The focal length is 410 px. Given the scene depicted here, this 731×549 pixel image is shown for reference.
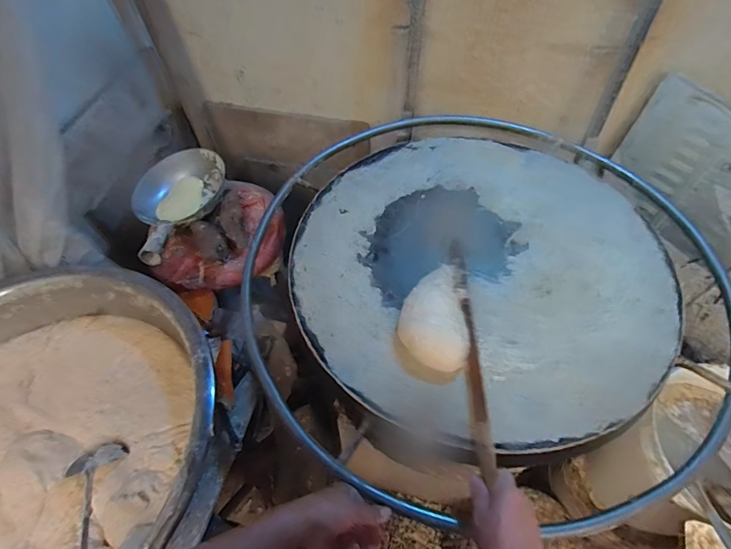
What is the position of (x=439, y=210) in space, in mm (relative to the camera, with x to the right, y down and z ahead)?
(139, -120, 757)

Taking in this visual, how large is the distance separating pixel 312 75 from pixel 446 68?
0.376 metres

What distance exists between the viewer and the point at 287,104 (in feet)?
3.884

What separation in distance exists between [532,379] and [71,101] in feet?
3.502

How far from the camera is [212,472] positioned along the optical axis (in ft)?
2.376

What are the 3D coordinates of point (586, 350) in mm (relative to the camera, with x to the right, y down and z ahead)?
(326, 113, 596)

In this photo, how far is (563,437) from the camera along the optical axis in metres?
0.531

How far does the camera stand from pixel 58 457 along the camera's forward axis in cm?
66.2

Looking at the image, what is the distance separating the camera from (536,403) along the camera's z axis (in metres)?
0.558

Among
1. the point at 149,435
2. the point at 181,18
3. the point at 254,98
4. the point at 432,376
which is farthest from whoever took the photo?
the point at 254,98

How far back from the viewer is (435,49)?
923mm

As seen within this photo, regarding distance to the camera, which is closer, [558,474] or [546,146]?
[546,146]

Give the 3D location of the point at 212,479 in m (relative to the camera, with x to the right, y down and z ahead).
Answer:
(-0.270, 0.362, 0.716)

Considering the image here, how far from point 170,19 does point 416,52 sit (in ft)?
2.110

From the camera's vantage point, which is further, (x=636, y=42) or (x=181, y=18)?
(x=181, y=18)

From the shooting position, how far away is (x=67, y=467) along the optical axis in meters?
0.651

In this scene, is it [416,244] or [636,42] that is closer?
[416,244]

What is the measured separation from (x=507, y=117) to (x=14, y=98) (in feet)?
3.364

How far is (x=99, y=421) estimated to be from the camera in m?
0.696

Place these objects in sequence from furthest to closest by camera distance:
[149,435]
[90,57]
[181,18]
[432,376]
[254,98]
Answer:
1. [254,98]
2. [181,18]
3. [90,57]
4. [149,435]
5. [432,376]

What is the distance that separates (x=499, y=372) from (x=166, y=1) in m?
1.144

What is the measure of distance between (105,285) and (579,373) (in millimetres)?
828

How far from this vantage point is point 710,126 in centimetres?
80.9
